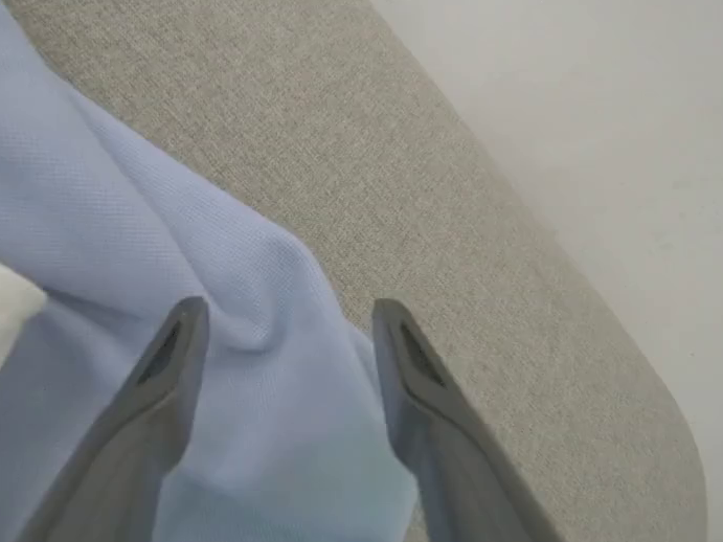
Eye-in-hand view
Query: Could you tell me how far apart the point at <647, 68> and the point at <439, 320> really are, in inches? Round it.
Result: Around 10 inches.
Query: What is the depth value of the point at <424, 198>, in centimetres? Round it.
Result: 23 centimetres from the camera.
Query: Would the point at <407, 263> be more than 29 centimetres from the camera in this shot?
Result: no
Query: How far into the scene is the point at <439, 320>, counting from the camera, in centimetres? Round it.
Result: Roughly 21 centimetres.
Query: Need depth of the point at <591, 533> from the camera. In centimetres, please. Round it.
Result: About 22 centimetres from the camera.
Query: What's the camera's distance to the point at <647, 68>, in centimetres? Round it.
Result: It's 36 centimetres away.
